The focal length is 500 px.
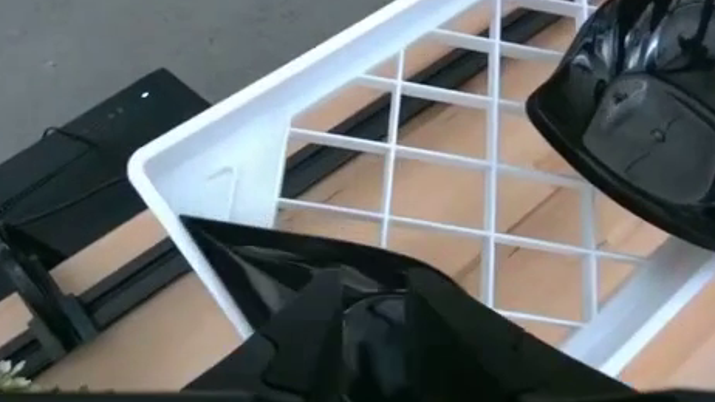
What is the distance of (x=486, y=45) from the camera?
0.198 metres

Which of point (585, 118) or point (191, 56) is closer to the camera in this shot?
point (585, 118)

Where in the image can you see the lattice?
[344,95]

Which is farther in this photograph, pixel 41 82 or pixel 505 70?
pixel 41 82

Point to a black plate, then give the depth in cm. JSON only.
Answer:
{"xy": [373, 373], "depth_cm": 12.5}

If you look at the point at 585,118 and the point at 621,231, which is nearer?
the point at 585,118

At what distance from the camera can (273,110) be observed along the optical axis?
17.8cm

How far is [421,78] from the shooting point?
13.84 inches

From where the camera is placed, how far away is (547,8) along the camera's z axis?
20.8 cm

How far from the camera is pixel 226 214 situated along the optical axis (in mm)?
162

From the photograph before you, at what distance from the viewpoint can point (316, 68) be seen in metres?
0.180

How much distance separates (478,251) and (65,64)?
1.259 m

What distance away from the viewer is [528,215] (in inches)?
13.61

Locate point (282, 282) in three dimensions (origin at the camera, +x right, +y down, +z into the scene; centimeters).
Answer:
(-2.0, 2.1, 12.9)

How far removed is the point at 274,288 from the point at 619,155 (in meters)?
0.115

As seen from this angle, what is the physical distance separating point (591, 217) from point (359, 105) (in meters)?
0.184

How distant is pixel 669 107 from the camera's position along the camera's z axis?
0.543ft

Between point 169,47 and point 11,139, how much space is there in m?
0.440

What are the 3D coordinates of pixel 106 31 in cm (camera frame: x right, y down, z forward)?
(-65.1, -43.9, 126.2)
